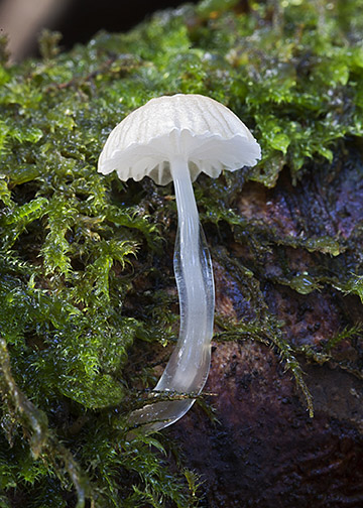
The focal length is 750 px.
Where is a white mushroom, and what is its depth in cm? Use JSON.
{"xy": [183, 160], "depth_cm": 5.3}
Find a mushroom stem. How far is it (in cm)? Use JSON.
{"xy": [191, 310], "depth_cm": 5.1}
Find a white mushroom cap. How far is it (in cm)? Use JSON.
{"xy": [178, 138], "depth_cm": 5.1}
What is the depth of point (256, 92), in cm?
6.3
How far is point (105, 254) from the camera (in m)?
0.05
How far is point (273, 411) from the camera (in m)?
0.05
